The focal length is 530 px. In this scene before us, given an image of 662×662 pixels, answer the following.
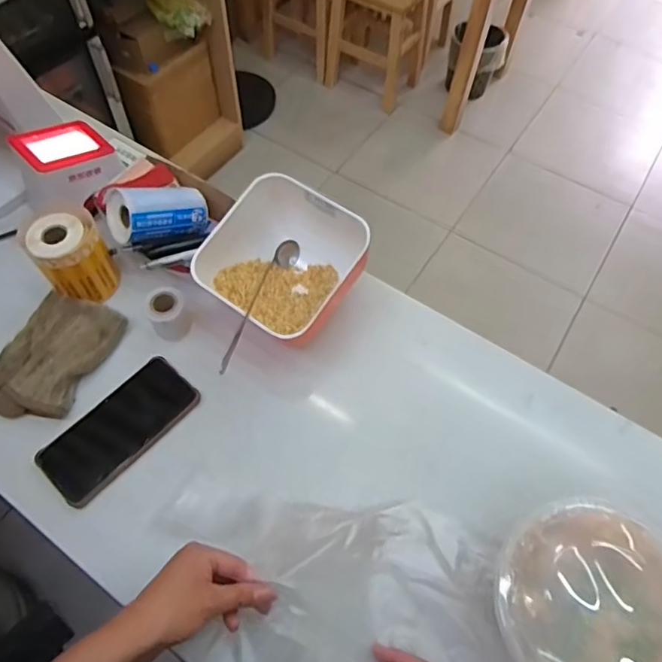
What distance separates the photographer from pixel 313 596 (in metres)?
0.481

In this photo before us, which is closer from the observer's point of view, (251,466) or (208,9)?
(251,466)

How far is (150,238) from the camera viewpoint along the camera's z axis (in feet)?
2.159

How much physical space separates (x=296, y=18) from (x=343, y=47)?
0.293m

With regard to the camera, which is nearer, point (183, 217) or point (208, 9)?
point (183, 217)

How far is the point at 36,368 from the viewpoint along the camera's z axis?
1.974 feet

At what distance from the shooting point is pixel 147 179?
2.321 feet

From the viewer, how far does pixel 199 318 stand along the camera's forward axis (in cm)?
65.6

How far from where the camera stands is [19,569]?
1.429m

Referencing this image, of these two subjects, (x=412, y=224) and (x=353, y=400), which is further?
(x=412, y=224)

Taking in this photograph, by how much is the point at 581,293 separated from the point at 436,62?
1.335 meters

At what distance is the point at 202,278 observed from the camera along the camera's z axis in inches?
24.53

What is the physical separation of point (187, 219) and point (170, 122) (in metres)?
1.324

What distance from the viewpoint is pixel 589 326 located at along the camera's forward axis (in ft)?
6.027

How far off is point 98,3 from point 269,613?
175.9 cm

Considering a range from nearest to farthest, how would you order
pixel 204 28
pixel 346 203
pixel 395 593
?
pixel 395 593 → pixel 204 28 → pixel 346 203

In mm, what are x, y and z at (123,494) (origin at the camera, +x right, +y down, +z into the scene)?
(-215, 169, 556)

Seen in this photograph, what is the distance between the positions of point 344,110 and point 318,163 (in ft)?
1.231

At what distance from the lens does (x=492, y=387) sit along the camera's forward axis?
1.995 ft

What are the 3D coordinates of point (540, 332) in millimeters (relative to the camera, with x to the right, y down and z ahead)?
(706, 5, 1797)

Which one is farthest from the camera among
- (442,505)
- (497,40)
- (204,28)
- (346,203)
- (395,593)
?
(497,40)

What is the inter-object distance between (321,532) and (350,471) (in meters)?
0.083

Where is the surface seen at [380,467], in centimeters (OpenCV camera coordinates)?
(5.3, 14.8, 58.2)
